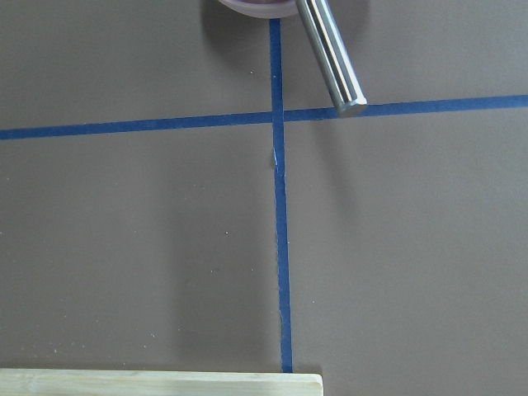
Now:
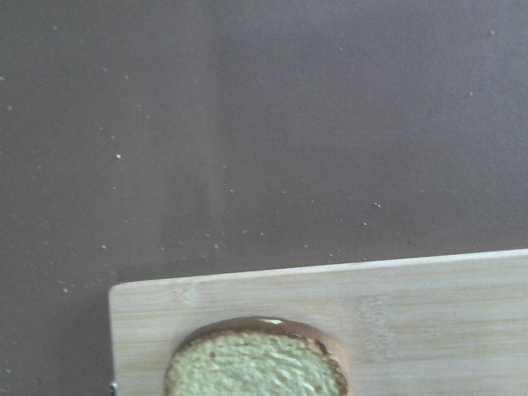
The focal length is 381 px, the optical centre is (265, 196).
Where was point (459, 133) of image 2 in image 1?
[203, 295]
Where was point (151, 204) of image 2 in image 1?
[16, 319]
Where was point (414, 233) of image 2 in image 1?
[174, 355]
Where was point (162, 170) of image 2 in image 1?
[23, 298]
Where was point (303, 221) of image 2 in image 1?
[108, 340]
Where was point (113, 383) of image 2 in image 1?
out of view
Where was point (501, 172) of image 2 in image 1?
[226, 323]
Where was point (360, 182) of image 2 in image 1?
[143, 320]
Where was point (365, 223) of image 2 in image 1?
[145, 346]
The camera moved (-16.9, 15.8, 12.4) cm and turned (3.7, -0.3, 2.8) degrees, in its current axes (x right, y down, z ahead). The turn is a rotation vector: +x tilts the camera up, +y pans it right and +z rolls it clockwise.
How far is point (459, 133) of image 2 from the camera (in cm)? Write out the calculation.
Same point in image 1: (203, 295)
Lens distortion: small
Without the rotation = (203, 295) rotated by (-3.7, 0.3, -2.8) degrees = (209, 325)
Parallax in x = 209 - 459 = -250 px
Pixels from centre = 209 - 265 = -56 px
Depth = (focal length * move right - pixels from centre * move ahead) / parallax = (381 * (-16.9) - (-56) * 12.4) / (-250) = (-6438.9 - (-694.4)) / (-250) = -5744.5 / (-250) = 23.0 cm
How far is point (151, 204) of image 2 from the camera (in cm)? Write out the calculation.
Same point in image 1: (16, 319)
Lens distortion: small
Without the rotation = (16, 319) rotated by (-3.7, 0.3, -2.8) degrees = (20, 359)
Parallax in y = 359 - 204 = 155 px
Pixels from centre = 359 - 196 = 163 px
Depth = (focal length * move down - pixels from centre * move ahead) / parallax = (381 * 15.8 - 163 * 12.4) / 155 = (6019.8 - 2021.2) / 155 = 3998.6 / 155 = 25.8 cm
